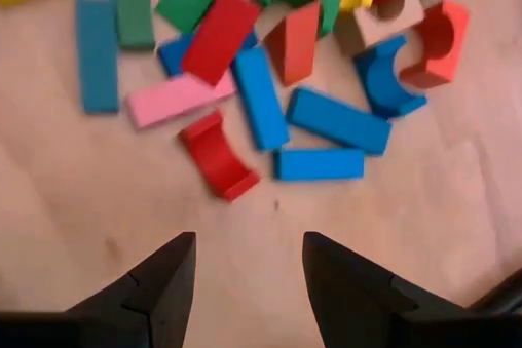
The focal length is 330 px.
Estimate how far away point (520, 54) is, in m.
0.330
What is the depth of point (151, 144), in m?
0.245
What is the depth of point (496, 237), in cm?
33.7
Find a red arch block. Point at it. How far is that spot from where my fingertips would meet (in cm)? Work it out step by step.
Where the fingertips would meet: pixel (250, 243), depth ≈ 10.9 cm
Red arch block: pixel (218, 154), depth ≈ 24.3 cm
Ahead = object depth - fingertip depth = 24.3 - 10.9 = 13.4 cm
Right of the fingertips ≈ -1.0 cm
Down from the fingertips ≈ -4.2 cm
Distance = √(ahead² + right² + down²) = √(13.4² + (-1.0)² + (-4.2)²) = 14.1 cm
